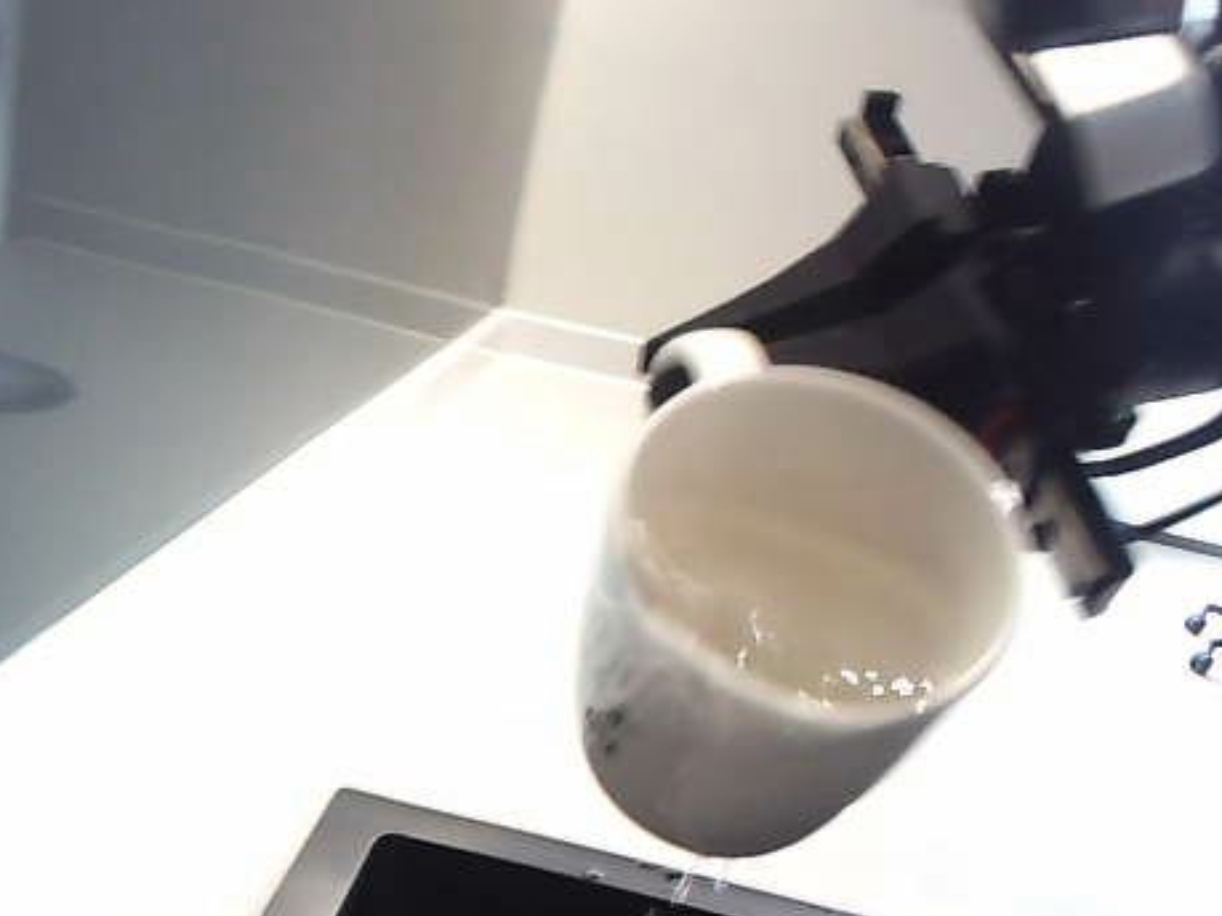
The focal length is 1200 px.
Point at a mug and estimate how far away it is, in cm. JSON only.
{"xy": [794, 613], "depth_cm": 27.1}
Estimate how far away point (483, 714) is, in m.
0.597
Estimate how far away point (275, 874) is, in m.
0.450
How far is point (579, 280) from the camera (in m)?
1.321
